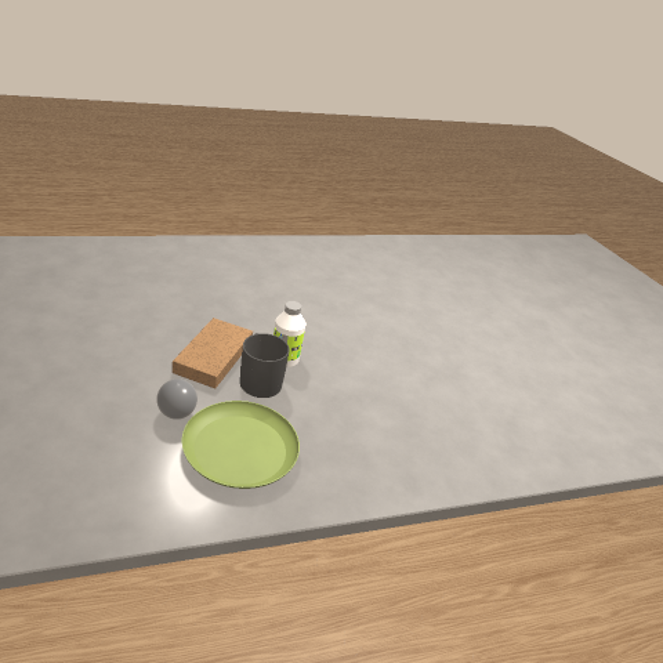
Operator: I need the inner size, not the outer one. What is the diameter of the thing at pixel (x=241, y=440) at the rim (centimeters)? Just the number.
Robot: 18.4
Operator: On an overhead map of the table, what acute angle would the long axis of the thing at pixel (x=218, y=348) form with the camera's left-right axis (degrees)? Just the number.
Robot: 73
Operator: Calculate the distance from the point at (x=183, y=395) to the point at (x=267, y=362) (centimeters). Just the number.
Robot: 15.5
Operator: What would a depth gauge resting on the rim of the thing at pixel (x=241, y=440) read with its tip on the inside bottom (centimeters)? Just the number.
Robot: 1.7
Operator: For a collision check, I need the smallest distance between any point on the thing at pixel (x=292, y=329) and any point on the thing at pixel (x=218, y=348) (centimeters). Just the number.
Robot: 4.7
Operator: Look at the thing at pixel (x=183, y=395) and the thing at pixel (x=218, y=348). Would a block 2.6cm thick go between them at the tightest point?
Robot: yes
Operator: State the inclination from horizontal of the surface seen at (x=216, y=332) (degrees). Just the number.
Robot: 0
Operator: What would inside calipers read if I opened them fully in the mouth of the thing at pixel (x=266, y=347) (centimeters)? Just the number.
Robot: 7.8
